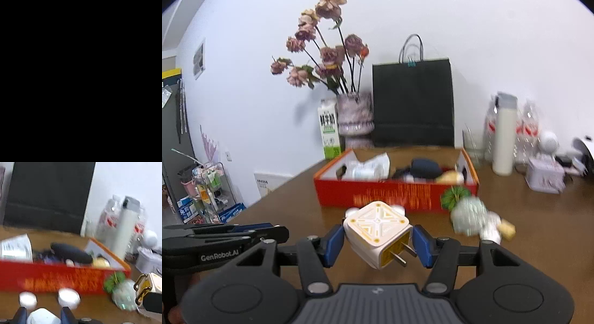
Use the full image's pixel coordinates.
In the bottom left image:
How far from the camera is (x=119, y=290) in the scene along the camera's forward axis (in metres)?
0.40

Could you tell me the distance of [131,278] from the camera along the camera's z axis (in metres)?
0.58

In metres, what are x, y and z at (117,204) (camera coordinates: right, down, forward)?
(0.144, -0.149, 0.739)

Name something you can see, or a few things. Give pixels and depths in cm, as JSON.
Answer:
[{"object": "red box", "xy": [46, 281], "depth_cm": 34.8}, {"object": "black paper bag", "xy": [50, 192], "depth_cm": 58.6}]

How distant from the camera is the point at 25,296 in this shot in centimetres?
32.4

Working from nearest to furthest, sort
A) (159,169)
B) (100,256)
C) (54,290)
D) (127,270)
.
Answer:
(54,290) → (127,270) → (100,256) → (159,169)

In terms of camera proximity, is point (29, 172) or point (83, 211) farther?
point (83, 211)

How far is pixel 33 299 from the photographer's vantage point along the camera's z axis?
321 mm

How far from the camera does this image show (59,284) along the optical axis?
363mm

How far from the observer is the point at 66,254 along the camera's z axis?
45.4cm

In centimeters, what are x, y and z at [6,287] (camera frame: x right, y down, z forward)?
(-13.4, 7.9, 32.1)

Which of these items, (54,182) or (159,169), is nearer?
(54,182)

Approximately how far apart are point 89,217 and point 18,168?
0.34 meters

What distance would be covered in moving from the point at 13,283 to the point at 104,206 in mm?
536

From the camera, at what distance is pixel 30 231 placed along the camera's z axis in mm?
530

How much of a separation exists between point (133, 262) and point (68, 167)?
0.42 meters

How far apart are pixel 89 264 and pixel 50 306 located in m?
0.16

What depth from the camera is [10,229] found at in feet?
1.66
